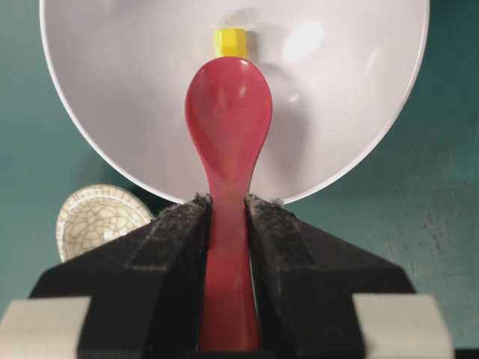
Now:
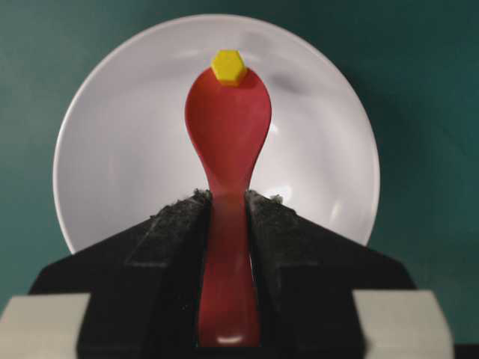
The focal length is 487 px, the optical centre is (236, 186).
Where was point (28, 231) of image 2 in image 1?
[36, 82]
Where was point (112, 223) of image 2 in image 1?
[119, 64]
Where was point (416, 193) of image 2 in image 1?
out of view
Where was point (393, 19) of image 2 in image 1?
out of view
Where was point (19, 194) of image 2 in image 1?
[19, 40]
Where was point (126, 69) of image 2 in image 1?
out of view
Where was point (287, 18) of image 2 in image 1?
out of view
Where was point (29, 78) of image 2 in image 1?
out of view
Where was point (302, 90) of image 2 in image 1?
out of view
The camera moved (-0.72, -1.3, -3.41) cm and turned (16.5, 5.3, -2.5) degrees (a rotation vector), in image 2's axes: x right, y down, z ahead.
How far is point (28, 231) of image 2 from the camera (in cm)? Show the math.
Match in image 1: (36, 82)
Lens distortion: small
Corrected for the turn = (36, 82) rotated by (-16.5, -5.3, 2.5) degrees = (-12, 213)
Disparity in x = -12 - 28 = -40 px
Pixels from centre = -12 - 236 = -248 px
Depth = (focal length · move right - pixels from centre · move ahead) / disparity = (487 · (-0.72) - (-248) · (-3.41)) / (-40) = (-350.64 - 845.68) / (-40) = -1196.32 / (-40) = 29.9 cm
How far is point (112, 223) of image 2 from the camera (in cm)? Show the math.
Match in image 1: (119, 64)
Lens distortion: small
Corrected for the turn = (119, 64) rotated by (-16.5, -5.3, 2.5) degrees = (77, 200)
Disparity in x = 77 - 112 = -35 px
Pixels from centre = 77 - 236 = -159 px
Depth = (focal length · move right - pixels from centre · move ahead) / disparity = (487 · (-0.72) - (-159) · (-3.41)) / (-35) = (-350.64 - 542.19) / (-35) = -892.83 / (-35) = 25.5 cm
